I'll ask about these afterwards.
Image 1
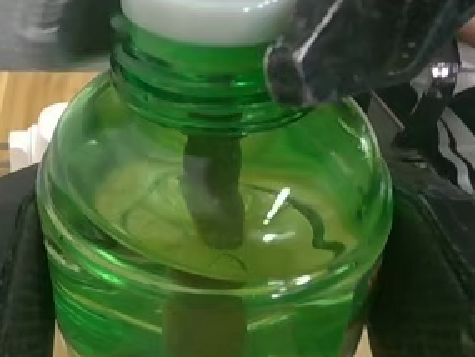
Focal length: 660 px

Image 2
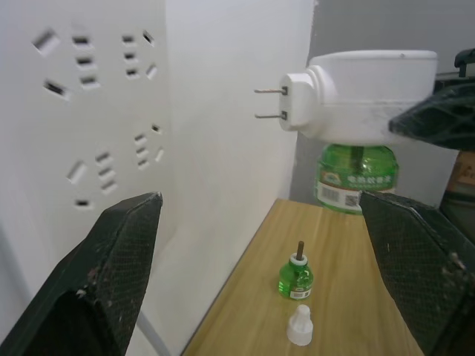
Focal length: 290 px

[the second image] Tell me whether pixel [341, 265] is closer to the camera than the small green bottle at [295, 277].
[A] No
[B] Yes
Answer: [A]
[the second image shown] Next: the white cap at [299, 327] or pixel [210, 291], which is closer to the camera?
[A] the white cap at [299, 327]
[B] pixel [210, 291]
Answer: [A]
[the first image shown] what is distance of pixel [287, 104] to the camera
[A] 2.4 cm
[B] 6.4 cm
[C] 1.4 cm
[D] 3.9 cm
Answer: [B]
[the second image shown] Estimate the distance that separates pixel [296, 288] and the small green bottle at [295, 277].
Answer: 1.4 cm
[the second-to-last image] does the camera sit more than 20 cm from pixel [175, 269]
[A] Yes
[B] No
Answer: [B]
